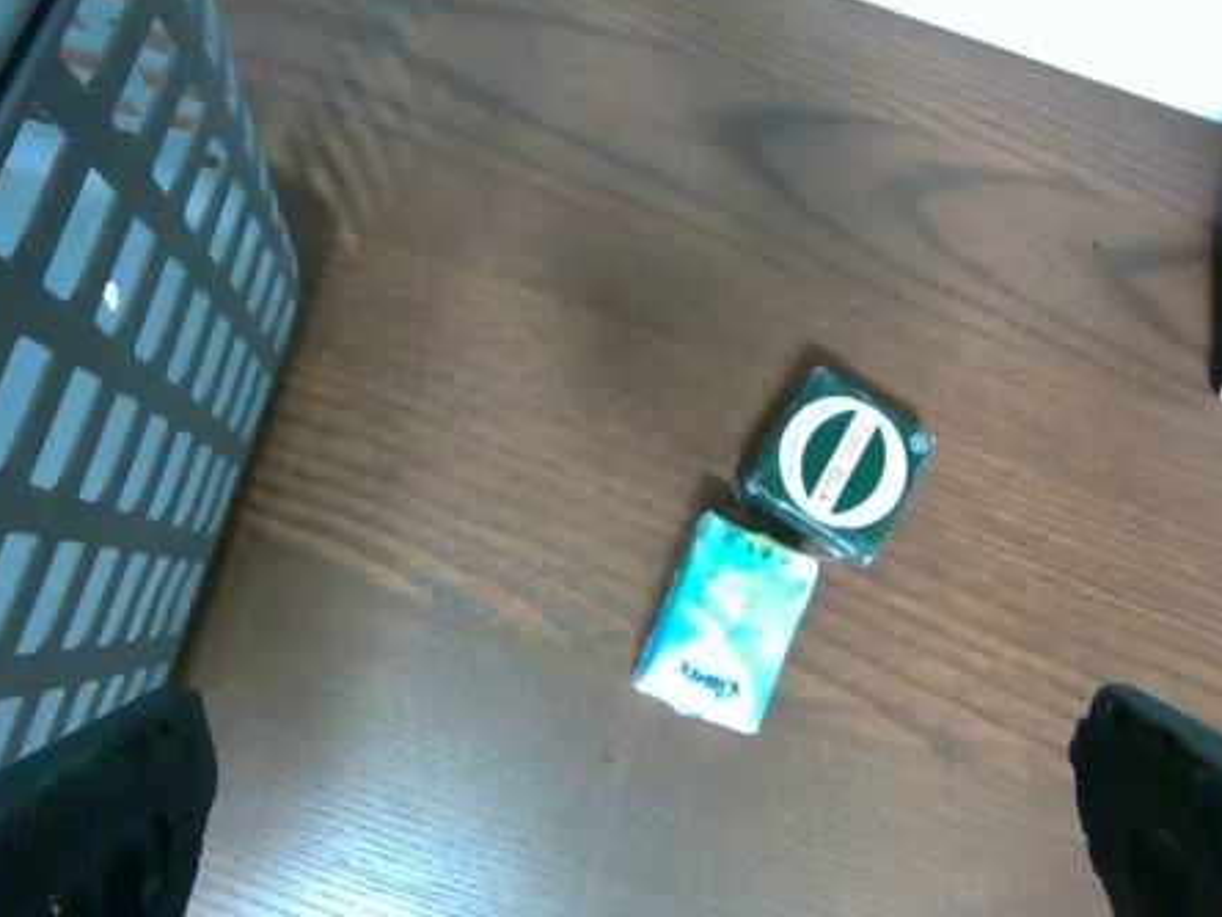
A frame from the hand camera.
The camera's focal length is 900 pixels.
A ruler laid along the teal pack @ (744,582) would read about 0.076 m.
